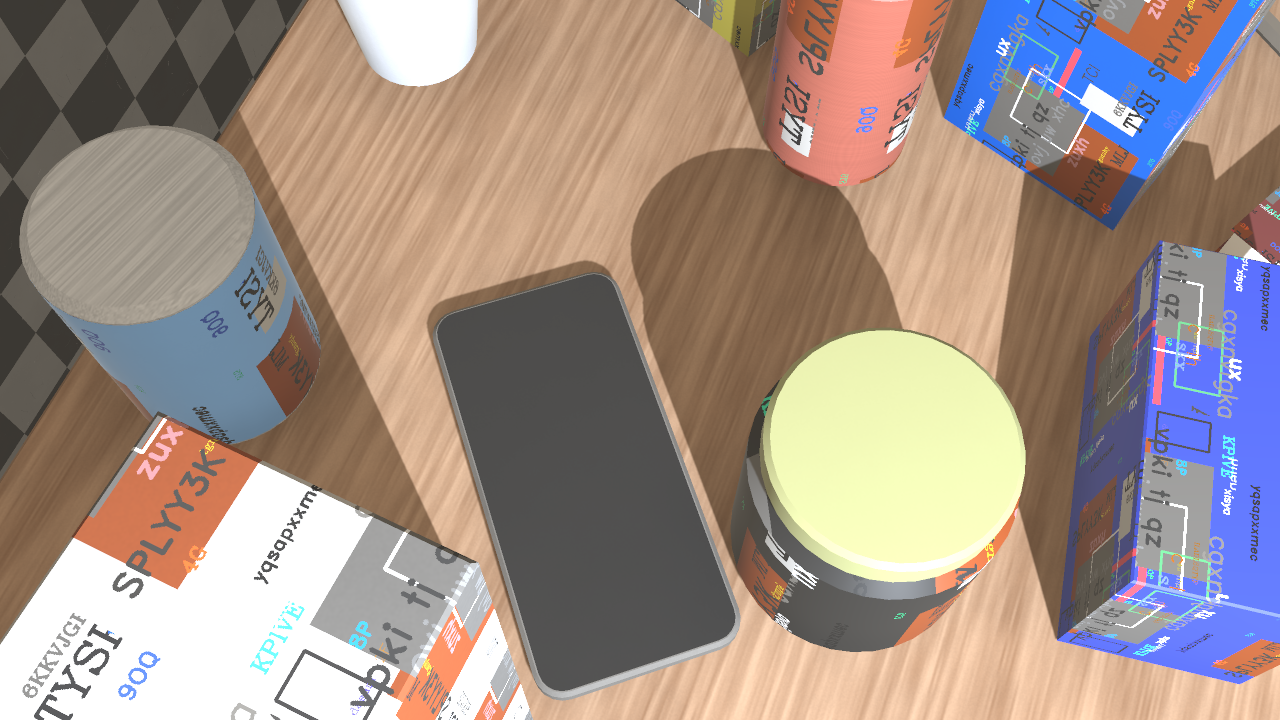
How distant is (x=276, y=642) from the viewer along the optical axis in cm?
18.7

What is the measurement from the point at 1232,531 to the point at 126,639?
341 mm

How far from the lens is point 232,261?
413 mm

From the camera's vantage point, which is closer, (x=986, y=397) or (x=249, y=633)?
(x=249, y=633)

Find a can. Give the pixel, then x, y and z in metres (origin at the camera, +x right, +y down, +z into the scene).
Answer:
[173, 280], at (-0.144, -0.025, 0.406)

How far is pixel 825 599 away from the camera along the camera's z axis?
0.416 m

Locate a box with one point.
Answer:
(1181, 471)

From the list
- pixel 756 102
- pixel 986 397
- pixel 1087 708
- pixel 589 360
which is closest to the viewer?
pixel 986 397

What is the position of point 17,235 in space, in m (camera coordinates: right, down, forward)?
(-0.419, -0.084, 0.884)

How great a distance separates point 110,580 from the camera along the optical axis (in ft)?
0.626

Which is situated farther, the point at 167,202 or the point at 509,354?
the point at 509,354

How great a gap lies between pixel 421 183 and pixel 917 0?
220mm

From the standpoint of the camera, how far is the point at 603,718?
18.05 inches

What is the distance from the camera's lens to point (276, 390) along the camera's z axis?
481 millimetres

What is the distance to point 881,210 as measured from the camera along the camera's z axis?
0.549 meters

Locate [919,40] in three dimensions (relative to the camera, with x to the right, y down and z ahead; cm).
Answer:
(10.0, -11.4, 46.9)

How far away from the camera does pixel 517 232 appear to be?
0.542 m

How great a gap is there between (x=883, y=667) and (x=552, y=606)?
0.120 metres

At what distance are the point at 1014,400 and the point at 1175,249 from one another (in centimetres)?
8.9
